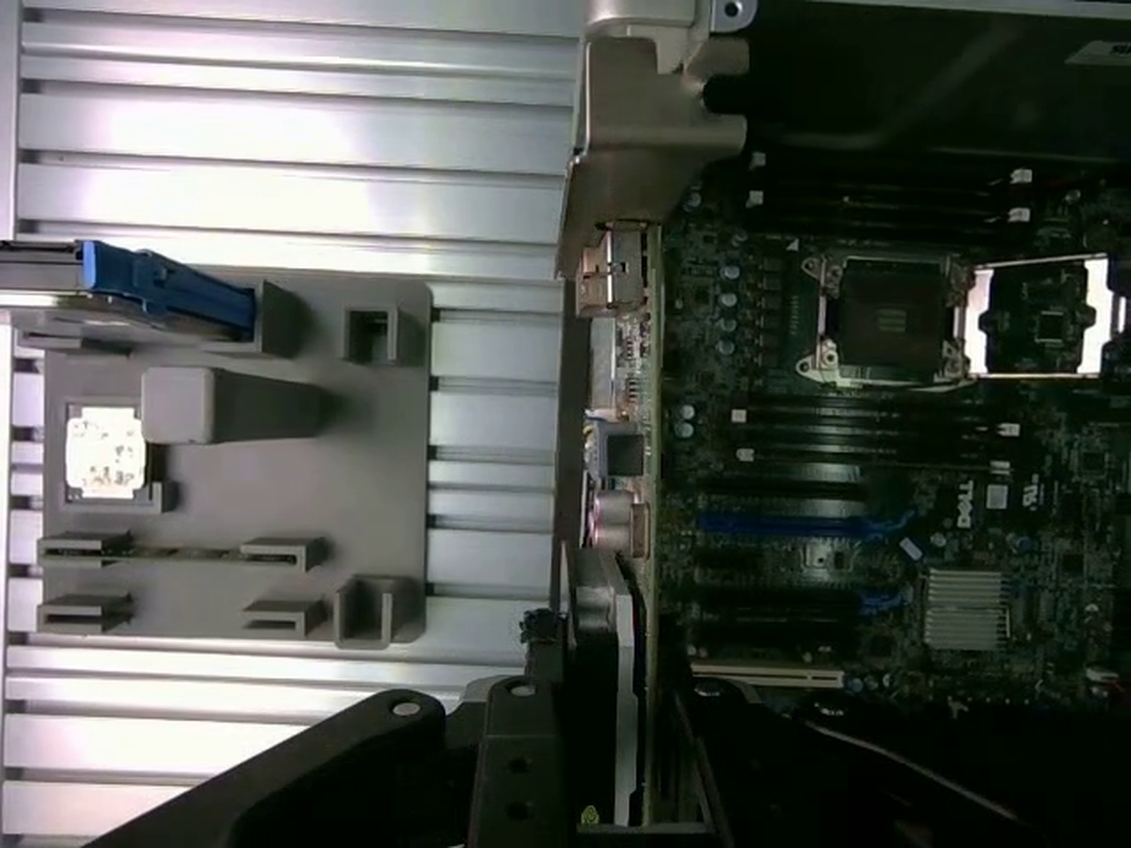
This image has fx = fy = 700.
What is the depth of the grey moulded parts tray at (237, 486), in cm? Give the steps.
True size ≈ 21.5 cm
Opposite edges: (46, 452), (426, 461)
Apparent size = √((426 − 46)² + (461 − 452)²) = 380 px
Depth = focal length × true size ÷ apparent size = 700 × 21.5 ÷ 380 = 39.6 cm
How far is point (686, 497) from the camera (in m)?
0.386
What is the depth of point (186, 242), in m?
0.398
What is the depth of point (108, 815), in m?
0.405
